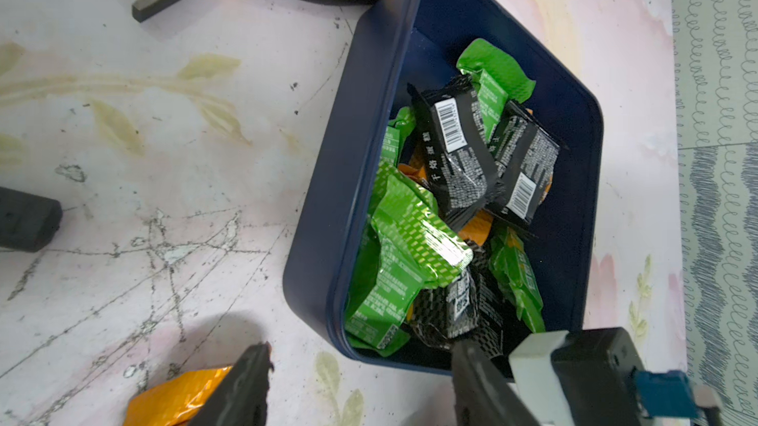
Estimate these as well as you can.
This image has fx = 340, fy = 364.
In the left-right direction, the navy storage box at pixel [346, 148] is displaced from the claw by 0.7cm to the left.
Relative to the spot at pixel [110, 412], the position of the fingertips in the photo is higher.
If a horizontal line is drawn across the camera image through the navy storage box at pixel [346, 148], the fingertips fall below it.
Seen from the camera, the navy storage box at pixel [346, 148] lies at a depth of 16.8cm.
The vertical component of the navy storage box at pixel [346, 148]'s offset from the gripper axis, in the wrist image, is 2.1cm up.
